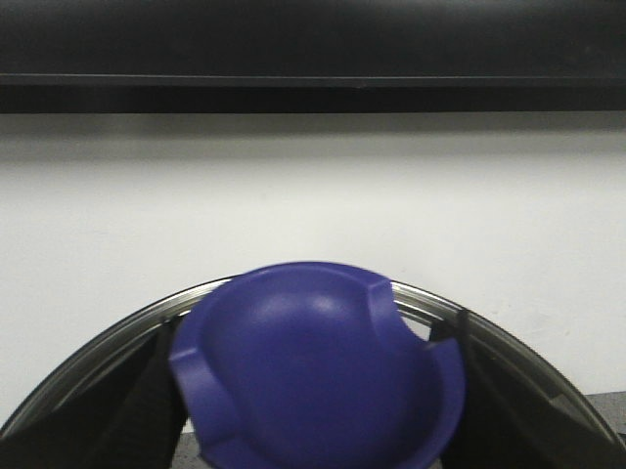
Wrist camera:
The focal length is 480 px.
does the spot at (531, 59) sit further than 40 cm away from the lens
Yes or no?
No

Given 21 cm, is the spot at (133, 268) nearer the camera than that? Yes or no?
No

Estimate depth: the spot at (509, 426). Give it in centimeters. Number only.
8.5

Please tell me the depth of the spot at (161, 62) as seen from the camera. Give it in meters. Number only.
0.287

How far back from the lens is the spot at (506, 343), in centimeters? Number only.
18.1

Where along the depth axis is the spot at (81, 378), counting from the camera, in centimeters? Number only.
8.1

